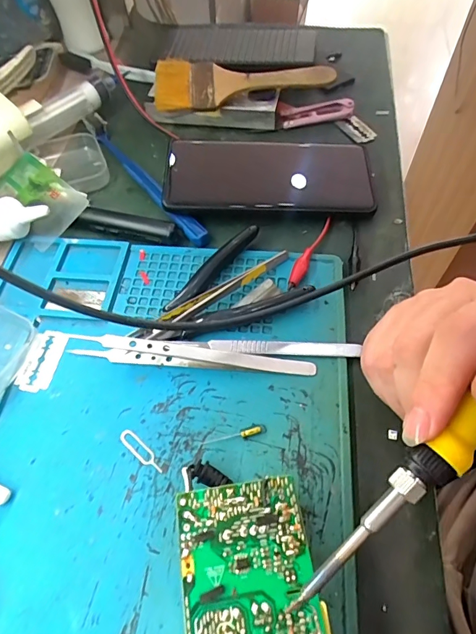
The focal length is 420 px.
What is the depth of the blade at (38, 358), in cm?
26.8
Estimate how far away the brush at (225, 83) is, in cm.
38.2
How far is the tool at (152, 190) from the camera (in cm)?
34.9
